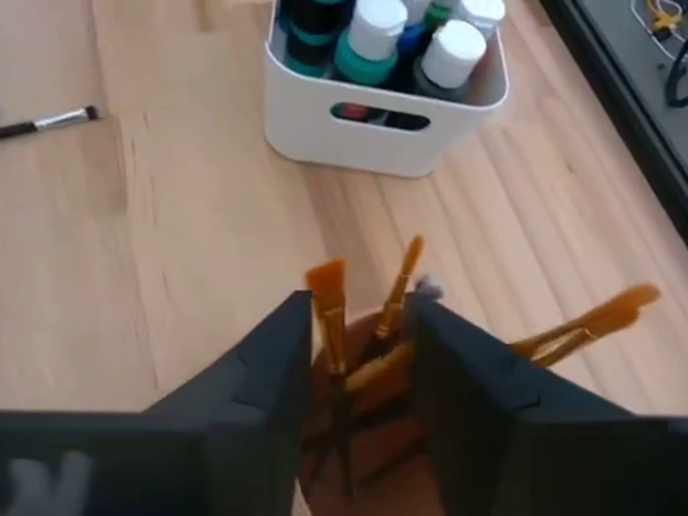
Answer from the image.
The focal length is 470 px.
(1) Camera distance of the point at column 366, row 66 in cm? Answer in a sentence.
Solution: From where the picture was taken, the point at column 366, row 66 is about 25.1 cm away.
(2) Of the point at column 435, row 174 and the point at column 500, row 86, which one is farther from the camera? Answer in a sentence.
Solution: Of the two, the point at column 500, row 86 and the point at column 435, row 174, the farther is the point at column 435, row 174.
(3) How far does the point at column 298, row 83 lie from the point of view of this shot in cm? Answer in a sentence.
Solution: Looking through the camera, the point at column 298, row 83 is about 23.8 cm away.
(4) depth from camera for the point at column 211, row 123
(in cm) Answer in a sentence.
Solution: The distance between the camera and the point at column 211, row 123 comes out to 30.7 cm.
